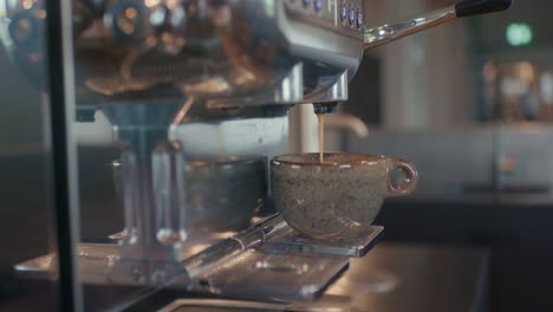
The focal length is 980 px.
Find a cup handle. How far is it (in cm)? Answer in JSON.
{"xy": [408, 179], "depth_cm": 75.5}
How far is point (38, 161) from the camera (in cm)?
60.3
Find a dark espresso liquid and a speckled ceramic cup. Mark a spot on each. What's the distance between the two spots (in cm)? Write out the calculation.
Dark espresso liquid: pixel (321, 136), depth ≈ 76.0 cm
Speckled ceramic cup: pixel (337, 190), depth ≈ 70.6 cm
Offset in the image plane ≈ 4.1 cm
Depth offset = 76.0 - 70.6 = 5.4 cm
Straight-line distance = √(offset in the image plane² + depth offset²) = √(4.1² + 5.4²) = 6.8 cm
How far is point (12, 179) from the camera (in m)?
0.615
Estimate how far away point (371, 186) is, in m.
0.717
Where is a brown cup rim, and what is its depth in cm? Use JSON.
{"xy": [330, 163], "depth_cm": 70.9}
